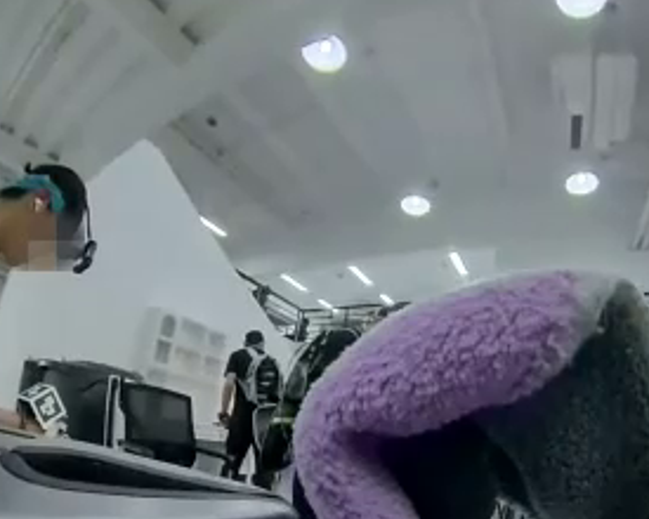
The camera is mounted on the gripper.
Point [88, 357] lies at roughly 3.01 meters from the camera.
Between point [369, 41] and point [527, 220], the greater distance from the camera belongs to point [527, 220].
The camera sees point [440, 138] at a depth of 5.00 meters.
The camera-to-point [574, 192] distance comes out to 4.77 meters.
